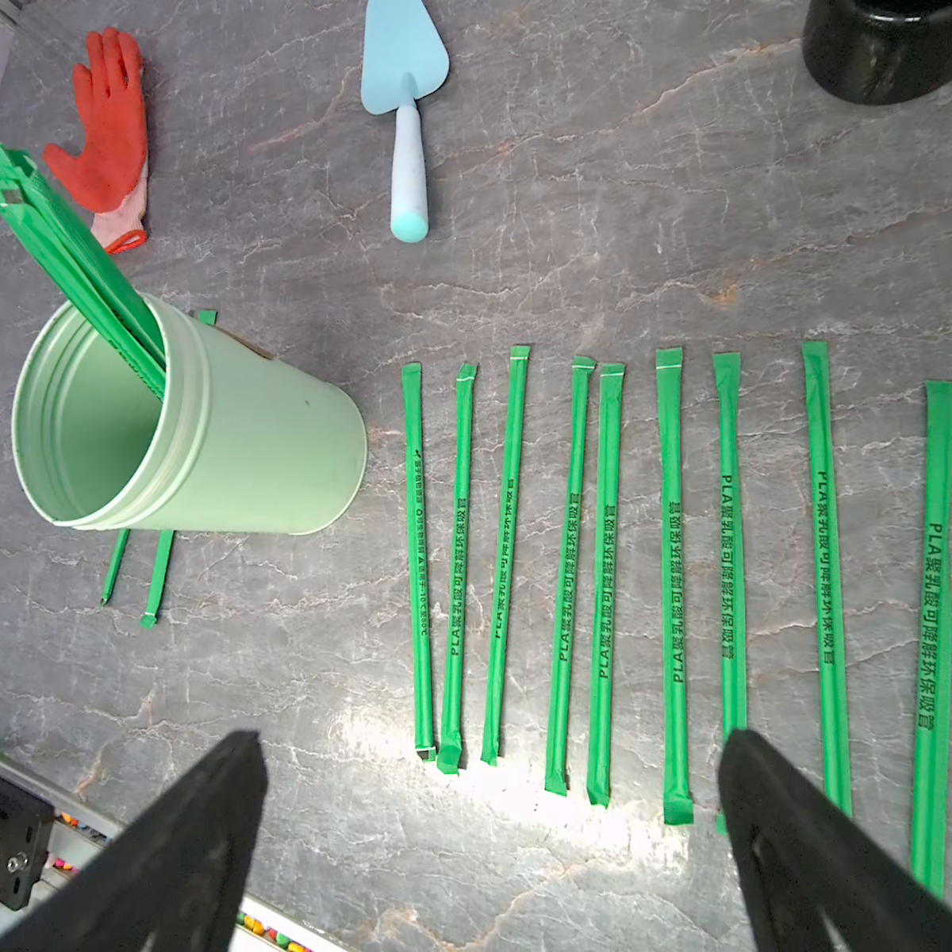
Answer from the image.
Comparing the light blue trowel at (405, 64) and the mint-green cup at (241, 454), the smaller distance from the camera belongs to the mint-green cup.
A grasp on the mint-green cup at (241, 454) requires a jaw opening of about 0.101 metres.
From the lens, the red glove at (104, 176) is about 0.501 metres away.
